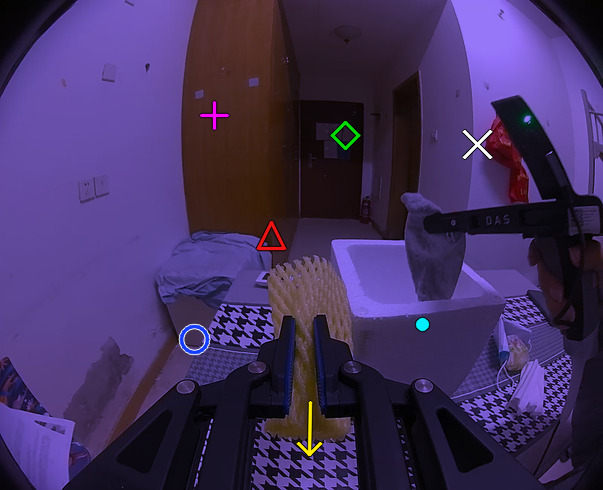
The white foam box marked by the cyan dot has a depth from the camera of 7 inches.
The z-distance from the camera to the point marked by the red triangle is 58 inches.
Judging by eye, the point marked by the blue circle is 48 inches from the camera.
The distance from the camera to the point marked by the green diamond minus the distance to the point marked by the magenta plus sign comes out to 87 inches.
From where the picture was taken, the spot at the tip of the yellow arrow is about 8 inches away.
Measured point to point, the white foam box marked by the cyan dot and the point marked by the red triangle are 54 inches apart.
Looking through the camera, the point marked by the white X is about 40 inches away.
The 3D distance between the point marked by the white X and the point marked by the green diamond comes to 107 inches.
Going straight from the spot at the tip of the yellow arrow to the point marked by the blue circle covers 48 inches.
